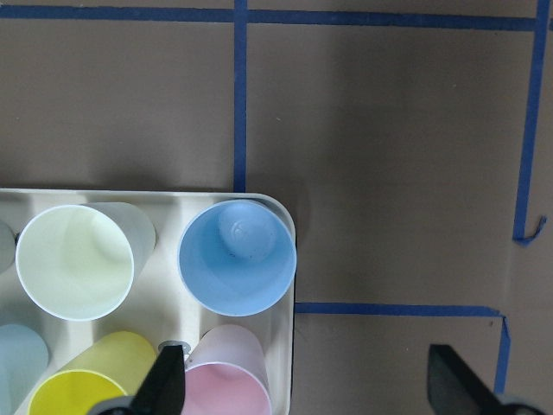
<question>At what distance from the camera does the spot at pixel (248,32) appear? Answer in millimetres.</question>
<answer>314</answer>
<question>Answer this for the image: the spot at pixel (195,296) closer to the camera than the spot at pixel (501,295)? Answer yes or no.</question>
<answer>Yes.</answer>
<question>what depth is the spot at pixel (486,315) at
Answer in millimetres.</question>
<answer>354</answer>
